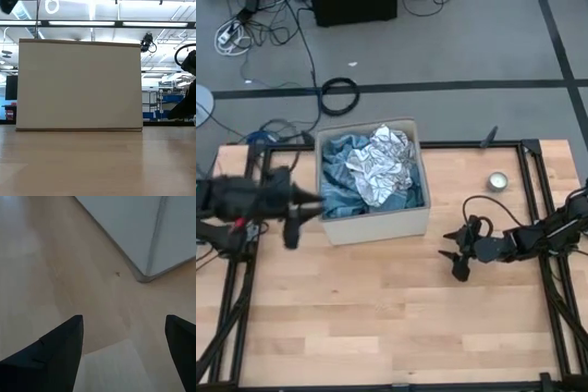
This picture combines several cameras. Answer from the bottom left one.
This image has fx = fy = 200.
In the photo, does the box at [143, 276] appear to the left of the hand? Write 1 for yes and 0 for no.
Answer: 0
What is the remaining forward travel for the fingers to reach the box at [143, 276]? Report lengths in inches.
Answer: 2.7 inches.
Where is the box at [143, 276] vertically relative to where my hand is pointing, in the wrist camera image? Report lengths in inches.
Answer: Up 0.3 inches.
